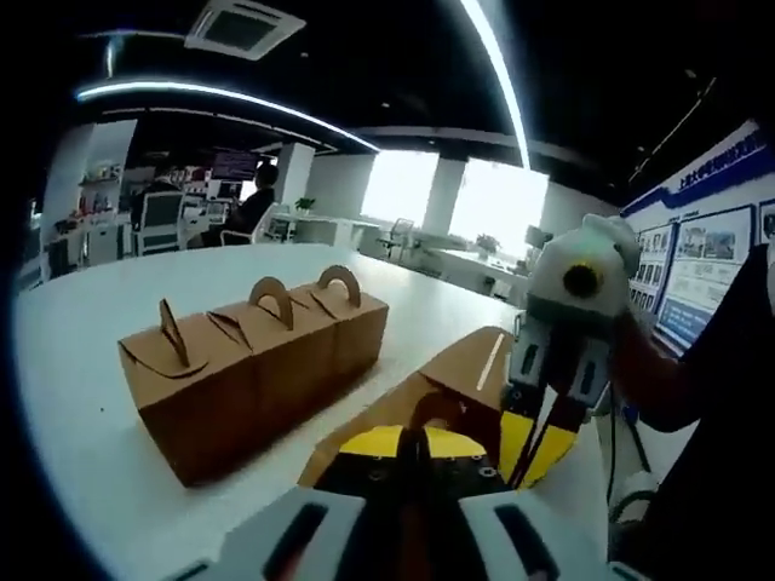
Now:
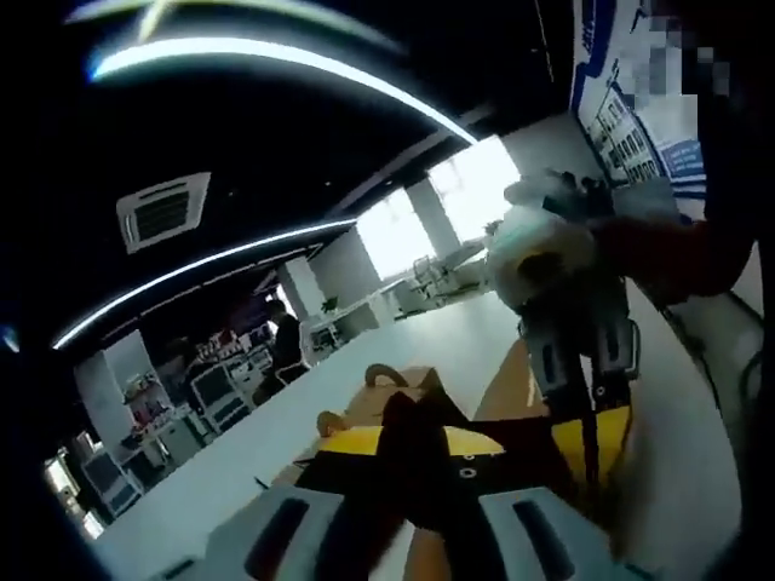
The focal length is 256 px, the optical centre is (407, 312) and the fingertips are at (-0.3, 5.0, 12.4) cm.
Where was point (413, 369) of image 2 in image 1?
[368, 296]
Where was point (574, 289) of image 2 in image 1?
[577, 324]
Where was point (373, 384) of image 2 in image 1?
[325, 285]
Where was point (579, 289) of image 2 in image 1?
[581, 327]
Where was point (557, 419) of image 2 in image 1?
[511, 410]
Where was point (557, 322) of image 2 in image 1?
[553, 334]
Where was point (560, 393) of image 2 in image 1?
[525, 389]
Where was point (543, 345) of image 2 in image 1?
[531, 342]
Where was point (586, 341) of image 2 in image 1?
[561, 369]
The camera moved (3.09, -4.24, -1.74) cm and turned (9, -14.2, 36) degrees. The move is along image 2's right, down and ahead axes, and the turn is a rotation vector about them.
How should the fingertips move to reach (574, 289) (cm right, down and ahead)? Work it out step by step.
Same point in image 1: (577, 324)
Lens distortion: too large to triangulate
Depth ≈ 13.4 cm
Right of the camera ≈ 10.4 cm
Down from the camera ≈ -1.4 cm
From the fingertips = (right, down, depth) - fingertips = (10.4, -1.4, 13.4) - (-0.3, 5.0, 12.4) = (10.7, -6.4, 1.0) cm
Is that point where the fingertips would close? no
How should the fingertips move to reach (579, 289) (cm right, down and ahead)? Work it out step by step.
Same point in image 1: (581, 327)
Lens distortion: noticeable, but triangulation still works here
Without the rotation = (581, 327) rotated by (-9, 14.2, -36) degrees = (668, 222)
Disparity in x = 668 - 579 = 89 px
Pixels from centre = 668 - 407 = 261 px
Depth = (focal length * move right - pixels from centre * move ahead) / disparity = (256 * 3.09 - 261 * (-1.74)) / 89 = (791.04 - (-454.14)) / 89 = 1245.18 / 89 = 14.0 cm
Right of the camera ≈ 11.3 cm
Down from the camera ≈ -1.5 cm
From the fingertips = (right, down, depth) - fingertips = (11.3, -1.5, 14.0) - (-0.3, 5.0, 12.4) = (11.6, -6.5, 1.6) cm
Is that point where the fingertips would close? no
